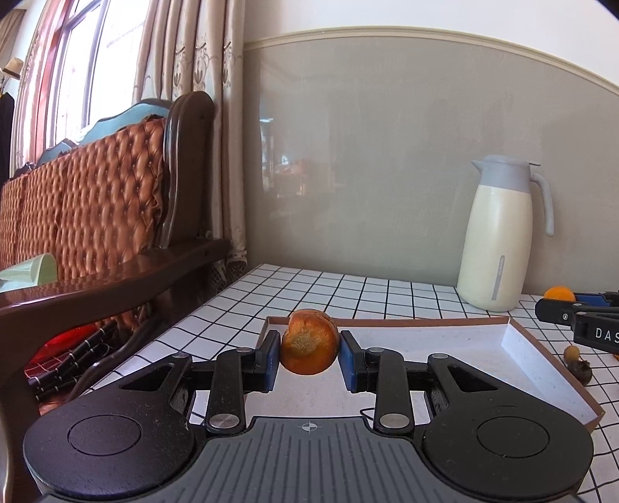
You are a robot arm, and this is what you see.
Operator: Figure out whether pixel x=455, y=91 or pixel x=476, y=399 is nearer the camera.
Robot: Pixel x=476, y=399.
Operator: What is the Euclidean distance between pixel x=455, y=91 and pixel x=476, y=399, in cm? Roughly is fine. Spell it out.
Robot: Sixty-four centimetres.
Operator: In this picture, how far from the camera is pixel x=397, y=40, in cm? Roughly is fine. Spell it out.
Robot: Fifty centimetres.
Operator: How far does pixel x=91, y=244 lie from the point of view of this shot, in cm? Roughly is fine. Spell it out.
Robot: Fifty-seven centimetres.
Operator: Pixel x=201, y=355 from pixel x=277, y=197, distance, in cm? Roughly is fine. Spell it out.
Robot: Forty-three centimetres.
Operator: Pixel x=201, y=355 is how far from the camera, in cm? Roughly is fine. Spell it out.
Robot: Thirty-three centimetres.
